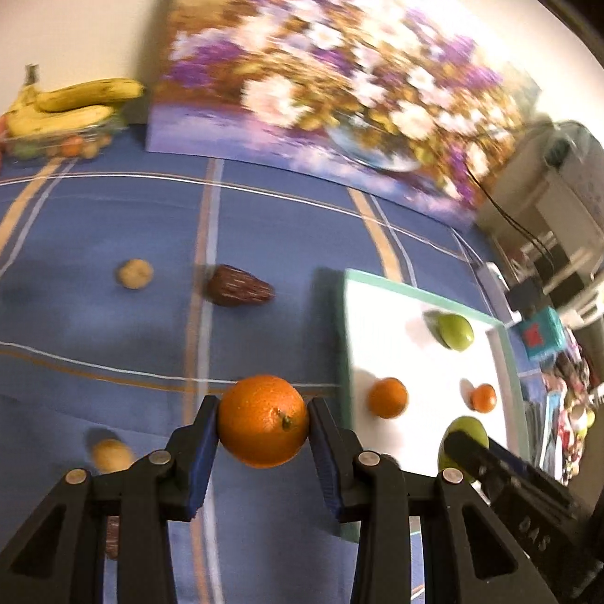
[INFO] closest to lens, the small tan fruit located at (134, 274) or the white tray located at (381, 336): the small tan fruit
[INFO] viewer distance to the flower painting located at (325, 93): 26.6 cm
[INFO] longest side of the dark brown fruit located at (237, 291): 5.8 cm
